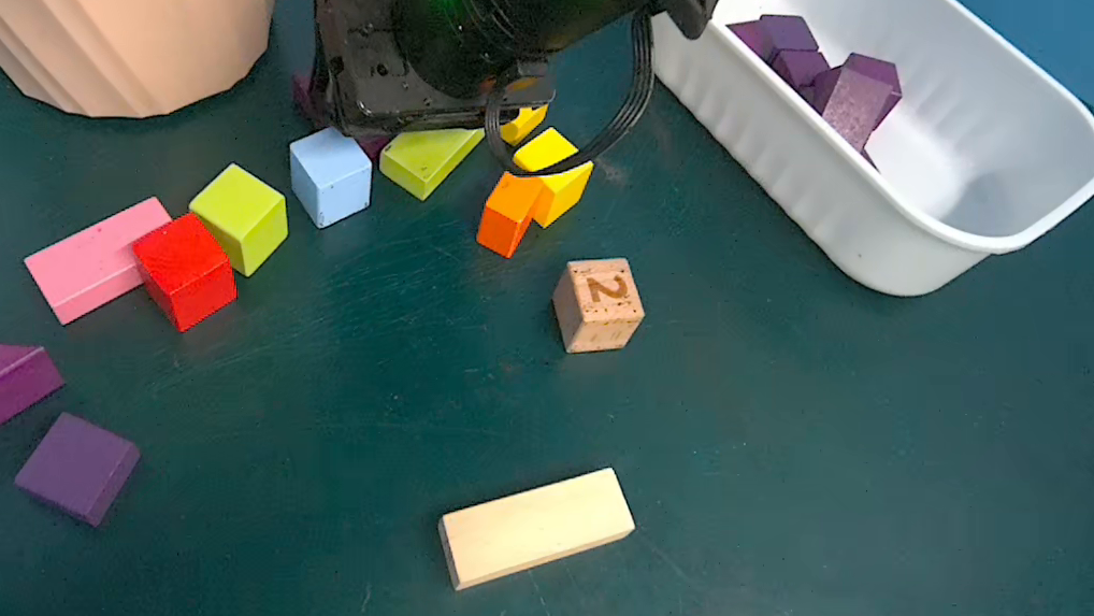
### Moving the white storage bin @ [897, 241] horizontally to reach the flat purple brick @ [81, 467]: right or left?
left

### To reach the flat purple brick @ [81, 467] in this image, which way should the white storage bin @ [897, 241] go vertically?
down

### If the fingers spread to 54 mm, is the flat purple brick @ [81, 467] narrow enough for them?
yes

